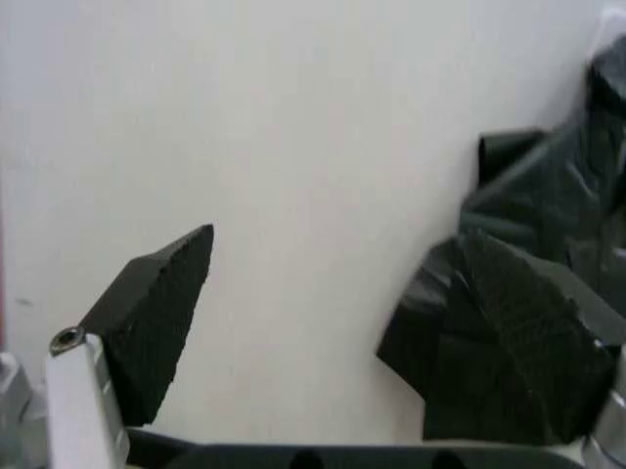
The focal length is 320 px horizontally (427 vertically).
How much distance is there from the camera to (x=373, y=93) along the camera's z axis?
1.219 feet

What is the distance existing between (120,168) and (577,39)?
0.550m

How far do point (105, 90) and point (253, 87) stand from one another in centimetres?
17.9

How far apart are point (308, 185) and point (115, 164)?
239 millimetres

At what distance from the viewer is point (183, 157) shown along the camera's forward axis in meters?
0.386

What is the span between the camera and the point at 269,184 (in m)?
0.391

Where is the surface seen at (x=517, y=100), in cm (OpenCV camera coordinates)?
(24.3, -12.2, 37.0)

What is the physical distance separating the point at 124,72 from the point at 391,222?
34.8 centimetres

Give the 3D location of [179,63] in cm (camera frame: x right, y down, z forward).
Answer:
(-15.5, -15.3, 36.9)

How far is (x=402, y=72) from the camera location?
1.205ft

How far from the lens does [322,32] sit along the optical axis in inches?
14.23

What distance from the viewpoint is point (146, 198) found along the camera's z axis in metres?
0.395

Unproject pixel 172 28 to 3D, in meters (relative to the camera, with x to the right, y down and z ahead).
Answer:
(-0.161, -0.181, 0.362)

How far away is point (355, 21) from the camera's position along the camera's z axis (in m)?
0.359

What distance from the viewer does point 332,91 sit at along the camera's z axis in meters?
0.372

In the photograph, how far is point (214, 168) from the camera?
38.8 cm

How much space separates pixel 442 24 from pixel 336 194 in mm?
188

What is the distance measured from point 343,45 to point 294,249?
19.1cm
